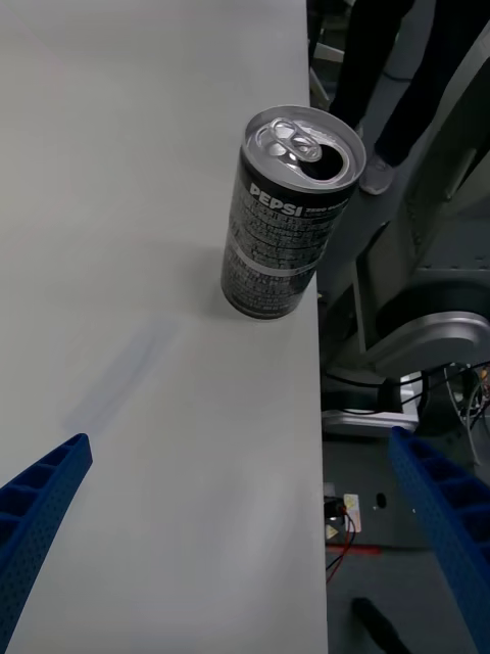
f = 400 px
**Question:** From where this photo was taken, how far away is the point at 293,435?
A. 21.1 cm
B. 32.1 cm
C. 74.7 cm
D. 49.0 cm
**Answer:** A

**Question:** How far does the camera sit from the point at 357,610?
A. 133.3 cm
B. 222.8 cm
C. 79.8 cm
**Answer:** C

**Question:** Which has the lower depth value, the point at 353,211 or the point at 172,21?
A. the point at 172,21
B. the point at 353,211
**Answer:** A

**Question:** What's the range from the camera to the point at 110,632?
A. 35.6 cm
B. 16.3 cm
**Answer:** B

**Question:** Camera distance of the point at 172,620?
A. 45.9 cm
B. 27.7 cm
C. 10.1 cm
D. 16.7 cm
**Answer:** D

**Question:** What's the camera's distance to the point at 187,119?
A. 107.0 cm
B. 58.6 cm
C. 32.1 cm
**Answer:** C

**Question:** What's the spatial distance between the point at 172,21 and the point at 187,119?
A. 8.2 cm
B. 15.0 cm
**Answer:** B

